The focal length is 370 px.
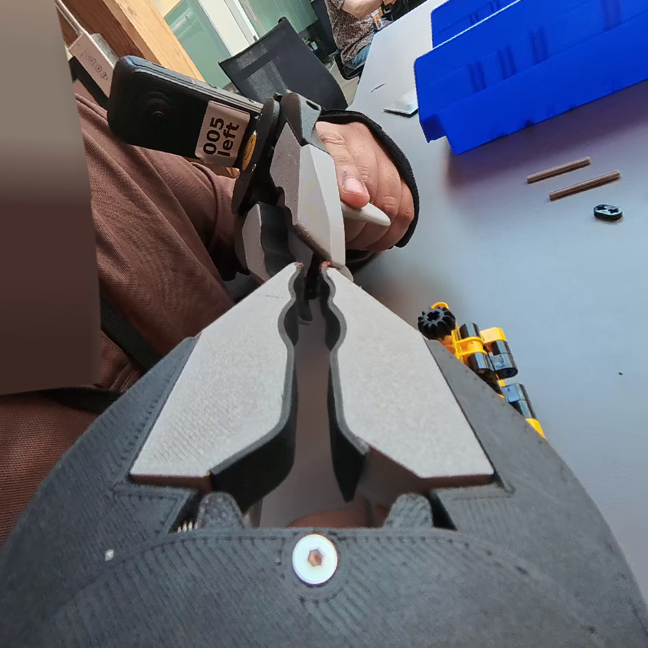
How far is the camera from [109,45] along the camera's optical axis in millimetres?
810

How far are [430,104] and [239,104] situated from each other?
0.199m

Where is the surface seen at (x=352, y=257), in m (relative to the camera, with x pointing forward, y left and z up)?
(0.318, -0.024, 0.058)

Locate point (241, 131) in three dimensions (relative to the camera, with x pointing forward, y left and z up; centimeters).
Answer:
(23.7, 5.5, 12.9)

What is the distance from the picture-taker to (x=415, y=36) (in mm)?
977

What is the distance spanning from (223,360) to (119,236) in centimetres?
27.8

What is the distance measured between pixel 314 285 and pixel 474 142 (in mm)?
320

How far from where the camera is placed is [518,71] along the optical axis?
0.305 m

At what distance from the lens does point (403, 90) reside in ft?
2.163

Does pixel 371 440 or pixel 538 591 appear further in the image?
pixel 371 440

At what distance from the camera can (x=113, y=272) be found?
0.295 meters

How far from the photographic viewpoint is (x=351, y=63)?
282.6 cm

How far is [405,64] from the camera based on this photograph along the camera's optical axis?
2.623 ft

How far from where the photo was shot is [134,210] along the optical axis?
0.323 metres

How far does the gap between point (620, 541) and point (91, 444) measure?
0.163 meters

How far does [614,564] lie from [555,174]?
295mm

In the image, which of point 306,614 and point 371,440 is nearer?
point 306,614

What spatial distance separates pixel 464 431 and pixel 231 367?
2.02 inches

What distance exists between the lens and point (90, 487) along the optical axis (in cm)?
6.3

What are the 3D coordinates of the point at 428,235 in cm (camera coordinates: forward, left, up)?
(31.0, -8.6, 7.5)
